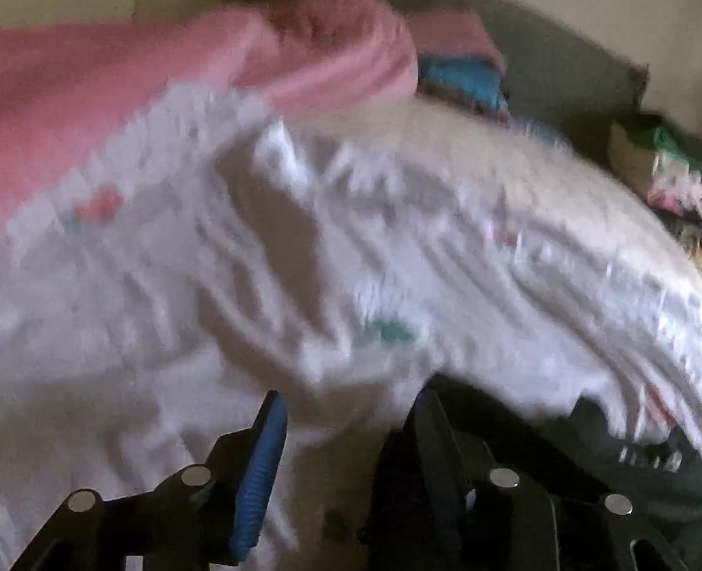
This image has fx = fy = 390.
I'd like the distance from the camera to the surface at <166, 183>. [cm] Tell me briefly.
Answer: About 37 cm from the camera.
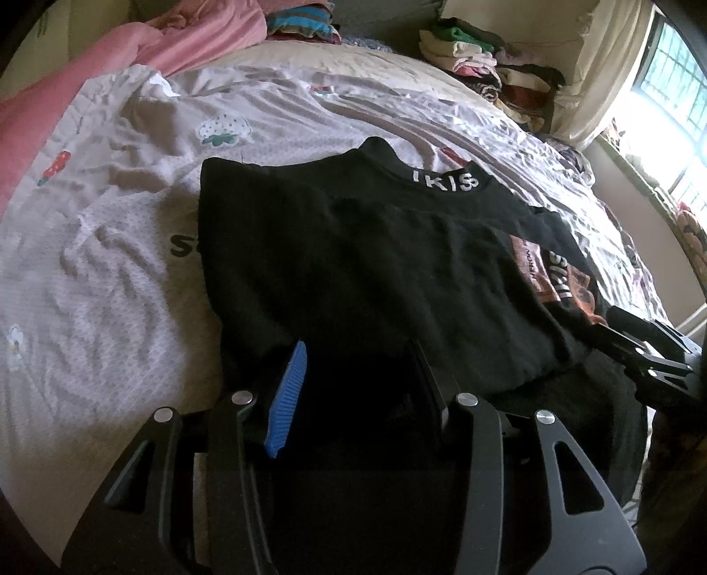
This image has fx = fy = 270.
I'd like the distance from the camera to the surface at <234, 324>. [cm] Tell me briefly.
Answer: About 12 cm from the camera.
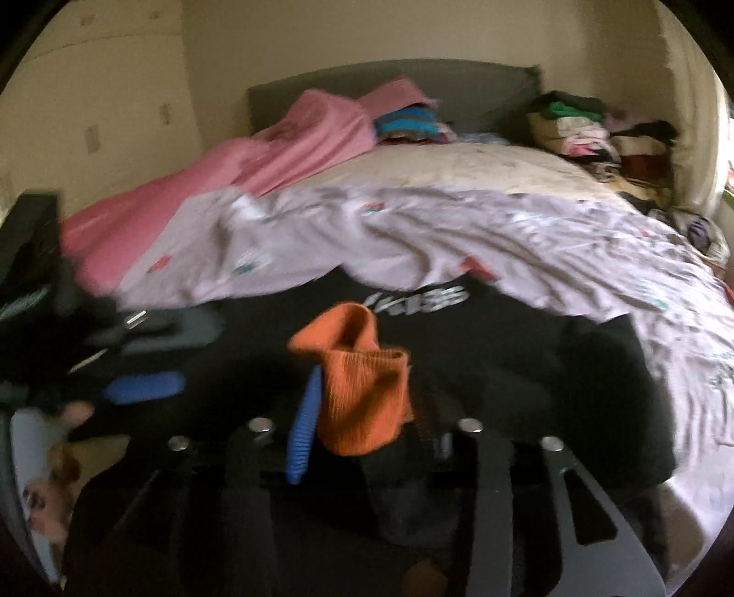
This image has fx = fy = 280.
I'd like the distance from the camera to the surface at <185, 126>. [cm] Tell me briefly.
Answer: About 187 cm from the camera.
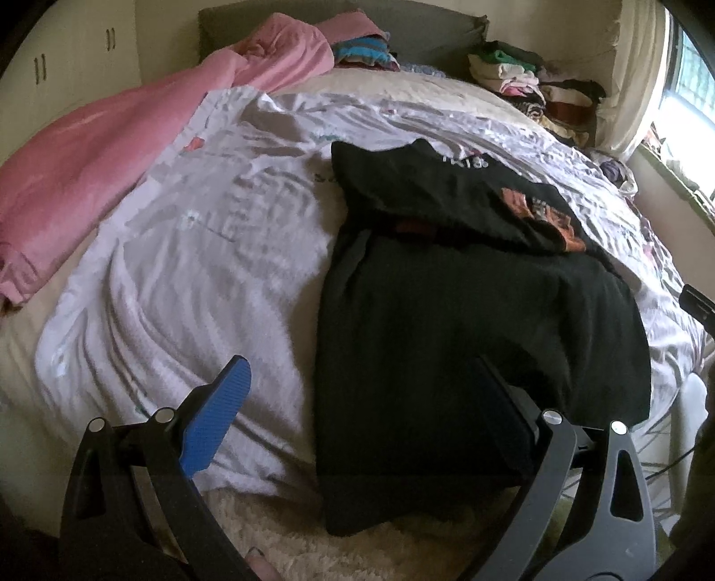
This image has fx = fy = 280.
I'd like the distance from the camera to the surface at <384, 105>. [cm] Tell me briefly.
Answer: About 63 cm from the camera.
